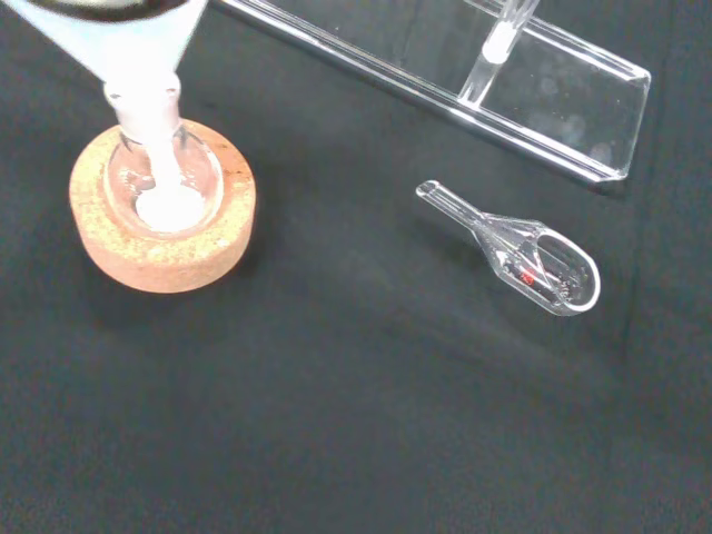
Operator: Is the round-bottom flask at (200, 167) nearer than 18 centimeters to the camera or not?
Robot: No
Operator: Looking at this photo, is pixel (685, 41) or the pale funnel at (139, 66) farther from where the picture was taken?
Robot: Pixel (685, 41)
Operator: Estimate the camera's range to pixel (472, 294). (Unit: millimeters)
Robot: 346 millimeters
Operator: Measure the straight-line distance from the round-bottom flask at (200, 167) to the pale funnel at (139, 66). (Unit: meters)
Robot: 0.08 meters
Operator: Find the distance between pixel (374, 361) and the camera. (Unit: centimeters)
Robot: 32 centimeters
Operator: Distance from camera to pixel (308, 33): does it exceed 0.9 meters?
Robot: No
